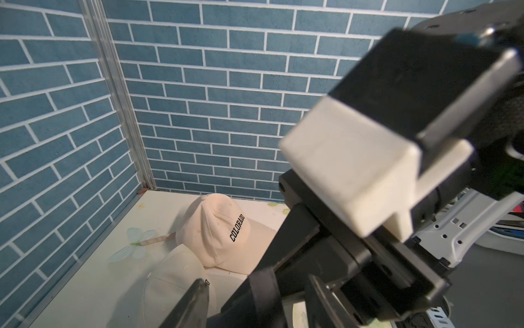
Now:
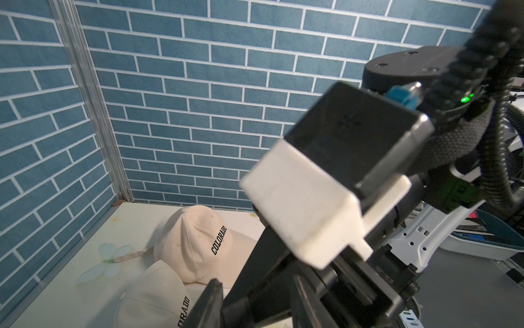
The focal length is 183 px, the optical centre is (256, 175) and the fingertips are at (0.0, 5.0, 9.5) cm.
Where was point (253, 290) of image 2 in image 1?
[277, 269]
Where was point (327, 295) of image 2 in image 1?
[357, 276]
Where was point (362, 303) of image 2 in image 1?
[398, 286]
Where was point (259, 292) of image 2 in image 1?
[283, 272]
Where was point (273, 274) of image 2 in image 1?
[300, 253]
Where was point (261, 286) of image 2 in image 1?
[284, 265]
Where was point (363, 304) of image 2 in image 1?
[398, 287]
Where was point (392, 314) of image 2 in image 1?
[434, 298]
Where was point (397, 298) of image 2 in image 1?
[440, 281]
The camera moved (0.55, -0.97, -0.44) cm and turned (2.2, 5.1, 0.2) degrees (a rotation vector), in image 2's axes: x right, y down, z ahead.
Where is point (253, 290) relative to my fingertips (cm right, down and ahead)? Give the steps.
In image 1: (277, 269)
Lens distortion: small, but non-square pixels can throw off triangulation
Depth by eye: about 10.7 cm
Right of the camera: about -0.2 cm
Down from the camera: about 6.2 cm
From the fingertips = (right, down, depth) - fingertips = (-0.2, 6.2, 10.7) - (0.0, 5.0, 9.5) = (-0.2, 1.2, 1.2) cm
Between the fingers? maybe
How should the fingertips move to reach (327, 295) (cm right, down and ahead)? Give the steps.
In image 1: (357, 276)
Lens distortion: small, but non-square pixels can throw off triangulation
Depth by eye: about 10.4 cm
Right of the camera: about 4.1 cm
Down from the camera: about 6.3 cm
From the fingertips = (right, down, depth) - fingertips = (4.1, 6.3, 10.4) - (0.0, 5.0, 9.5) = (4.1, 1.3, 0.9) cm
Between the fingers? maybe
